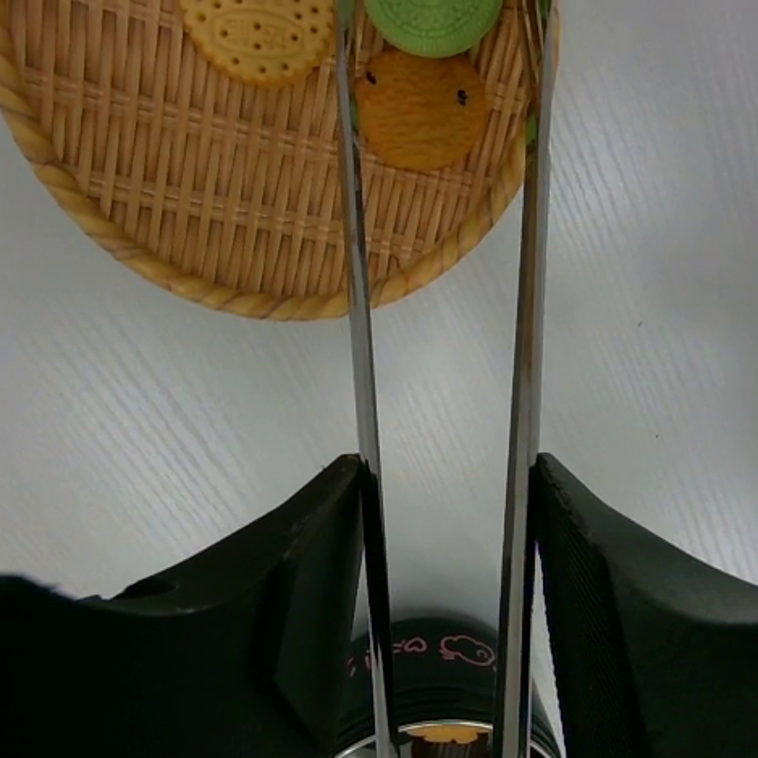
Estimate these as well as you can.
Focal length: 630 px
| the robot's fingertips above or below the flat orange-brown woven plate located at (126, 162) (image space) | below |
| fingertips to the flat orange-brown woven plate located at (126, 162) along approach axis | 11 cm |
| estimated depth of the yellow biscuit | 20 cm |
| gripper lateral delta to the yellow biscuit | left by 6 cm |
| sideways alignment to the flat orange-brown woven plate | left by 11 cm |
